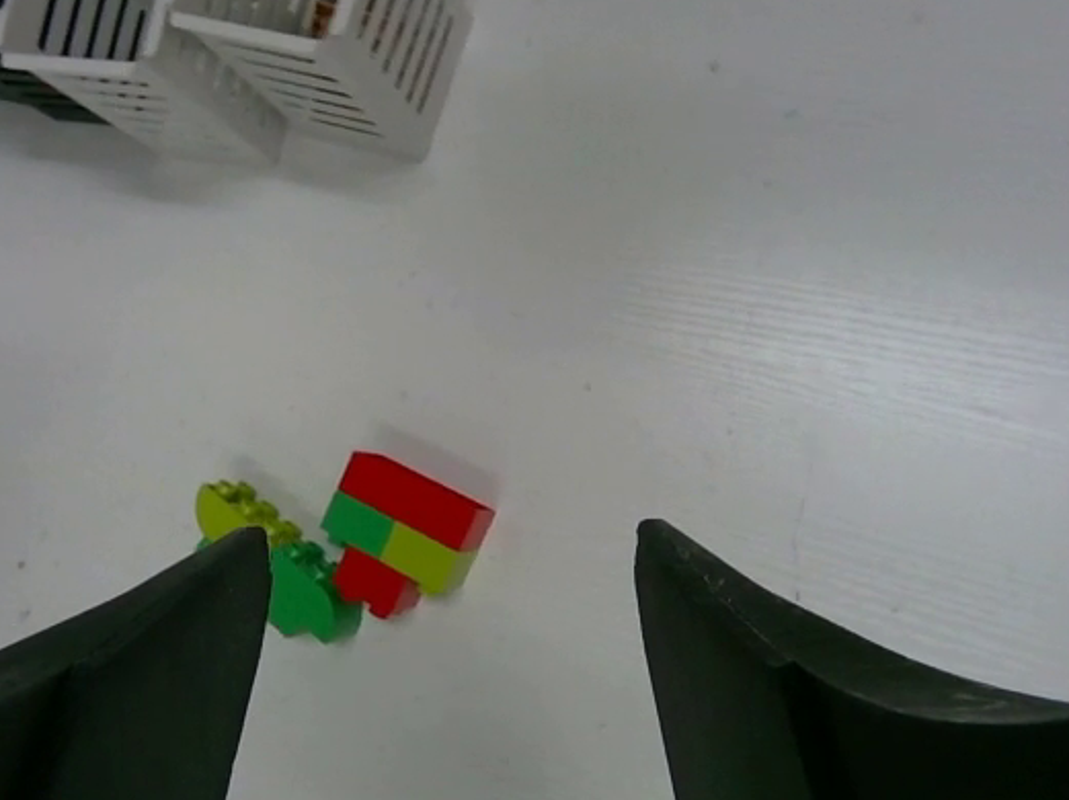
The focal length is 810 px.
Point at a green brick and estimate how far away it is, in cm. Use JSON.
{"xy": [349, 522], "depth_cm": 35.8}
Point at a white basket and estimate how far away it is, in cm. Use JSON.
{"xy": [364, 85], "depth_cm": 33.0}
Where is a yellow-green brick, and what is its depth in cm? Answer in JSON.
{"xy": [438, 567], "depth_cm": 34.5}
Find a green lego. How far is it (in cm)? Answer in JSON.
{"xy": [304, 602], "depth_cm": 36.1}
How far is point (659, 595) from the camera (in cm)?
12.9
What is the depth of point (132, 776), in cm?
9.0
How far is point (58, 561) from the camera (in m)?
0.439
